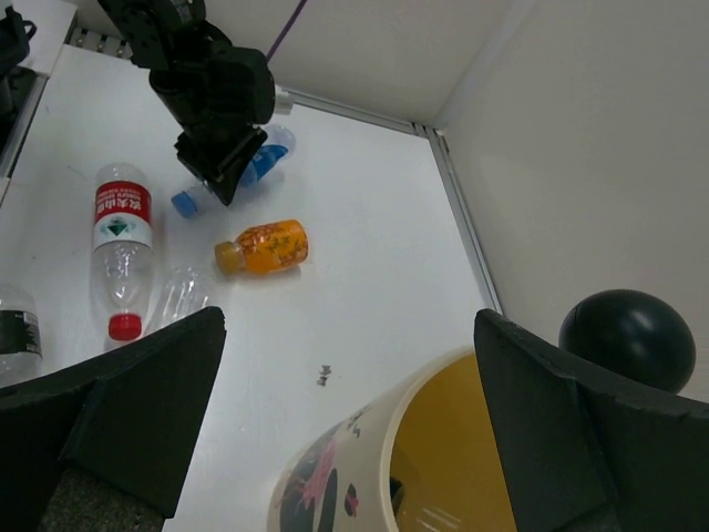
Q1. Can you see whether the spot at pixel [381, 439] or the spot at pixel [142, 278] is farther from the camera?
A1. spot at pixel [142, 278]

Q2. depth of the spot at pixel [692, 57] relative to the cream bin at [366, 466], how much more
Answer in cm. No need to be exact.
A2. 25

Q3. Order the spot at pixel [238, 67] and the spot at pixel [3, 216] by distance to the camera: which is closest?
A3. spot at pixel [238, 67]

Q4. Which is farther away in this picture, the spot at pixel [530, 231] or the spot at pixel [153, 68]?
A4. spot at pixel [530, 231]

